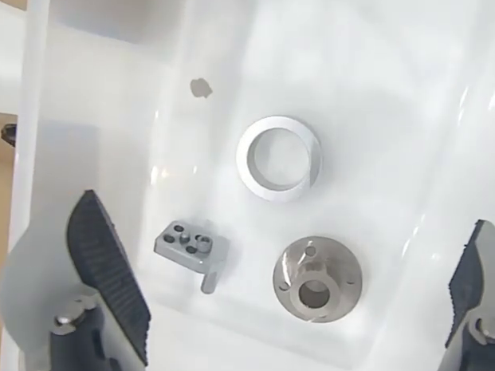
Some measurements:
Camera-to-flanged hub range in cm? A rough figure will do.
Answer:
about 23 centimetres
Camera-to-small drilled block range in cm? A rough figure will do.
Answer:
about 24 centimetres
Check whether the width of the flanged hub is under 3 centimetres. Write 1 for yes and 0 for no.
Answer:
0
